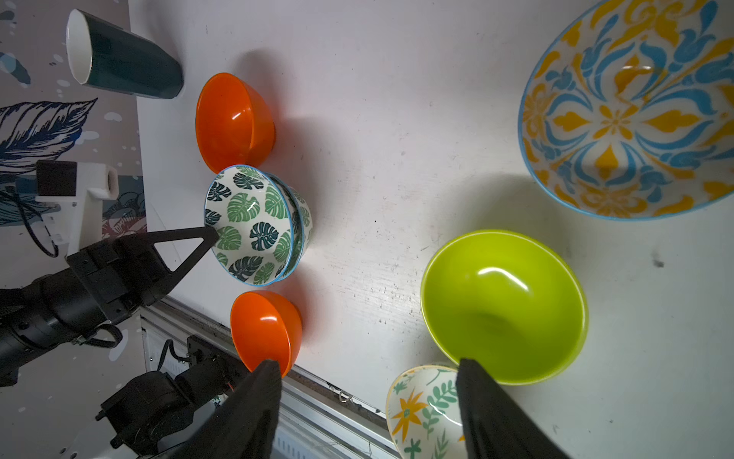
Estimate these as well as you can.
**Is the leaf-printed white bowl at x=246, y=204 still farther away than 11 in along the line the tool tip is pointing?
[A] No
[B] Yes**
[A]

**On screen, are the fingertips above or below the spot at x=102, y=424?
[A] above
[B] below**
[A]

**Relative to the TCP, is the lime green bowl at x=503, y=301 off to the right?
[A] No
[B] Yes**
[B]

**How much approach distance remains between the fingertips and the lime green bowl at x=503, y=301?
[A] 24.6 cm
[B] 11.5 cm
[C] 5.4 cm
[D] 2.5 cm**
[B]

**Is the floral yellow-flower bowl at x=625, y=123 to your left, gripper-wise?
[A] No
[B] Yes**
[A]

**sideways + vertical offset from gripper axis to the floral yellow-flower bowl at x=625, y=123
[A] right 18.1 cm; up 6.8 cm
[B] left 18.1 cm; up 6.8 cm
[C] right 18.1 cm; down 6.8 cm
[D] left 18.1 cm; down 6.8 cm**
[A]

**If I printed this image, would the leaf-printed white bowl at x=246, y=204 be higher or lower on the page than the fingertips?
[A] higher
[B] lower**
[A]

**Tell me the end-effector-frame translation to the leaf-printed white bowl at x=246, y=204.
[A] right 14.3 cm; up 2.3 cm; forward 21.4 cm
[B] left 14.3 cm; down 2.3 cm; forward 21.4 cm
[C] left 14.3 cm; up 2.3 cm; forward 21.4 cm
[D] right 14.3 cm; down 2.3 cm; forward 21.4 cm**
[B]

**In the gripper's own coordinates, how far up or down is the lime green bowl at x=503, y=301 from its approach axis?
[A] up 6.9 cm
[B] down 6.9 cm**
[B]

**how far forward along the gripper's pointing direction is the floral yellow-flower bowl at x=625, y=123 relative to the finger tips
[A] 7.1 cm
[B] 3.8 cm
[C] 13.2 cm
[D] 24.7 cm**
[C]

